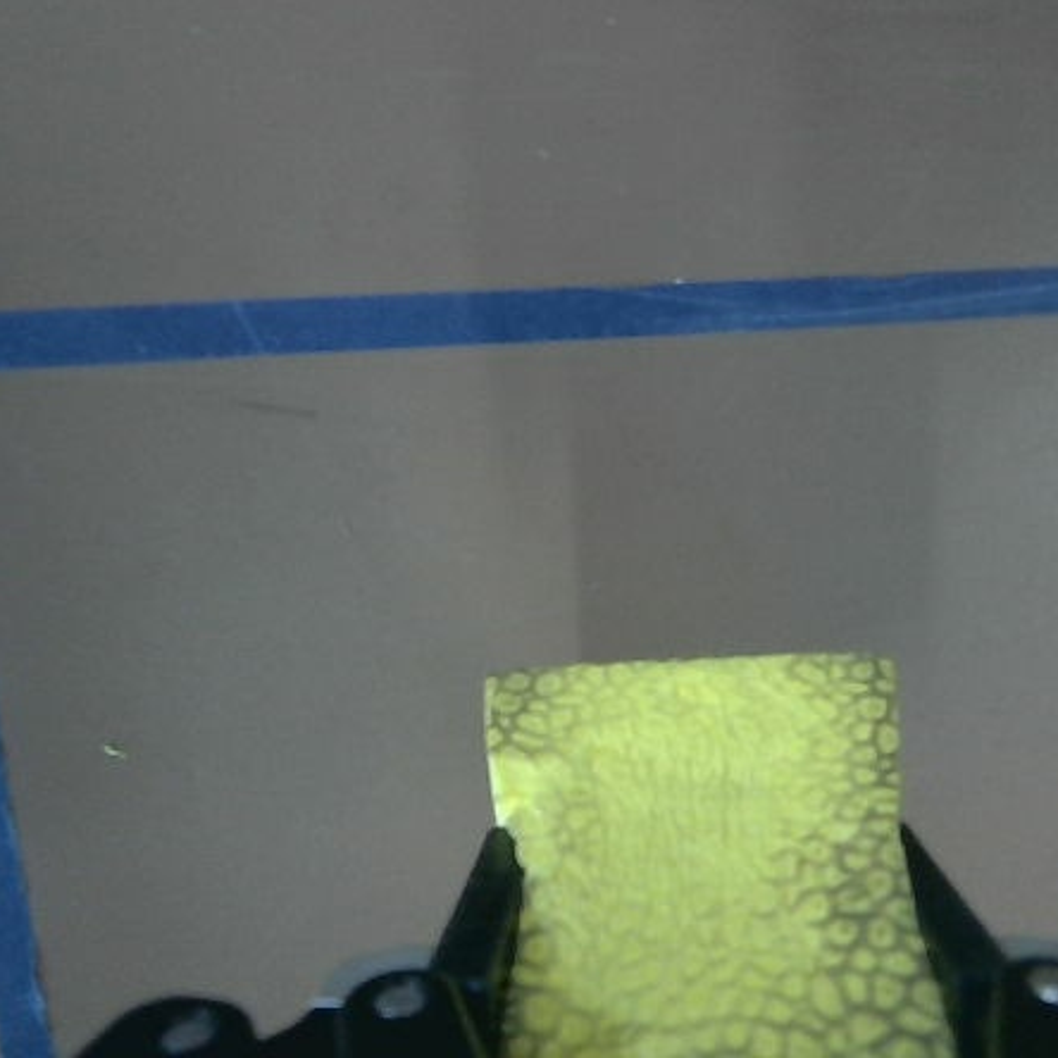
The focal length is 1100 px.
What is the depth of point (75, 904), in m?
0.217
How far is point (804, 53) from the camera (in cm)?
20.6
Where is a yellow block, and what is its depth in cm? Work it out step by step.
Location: (699, 808)
Opposite edges: (526, 872), (902, 854)
Size in pixels = sqrt((902 - 526)^2 + (872 - 854)^2) = 376 px
Real size: about 4.6 cm
Distance from the camera = focal length * real size / size in pixels = 1100 * 4.6 / 376 = 13.5 cm
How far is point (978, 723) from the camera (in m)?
0.254
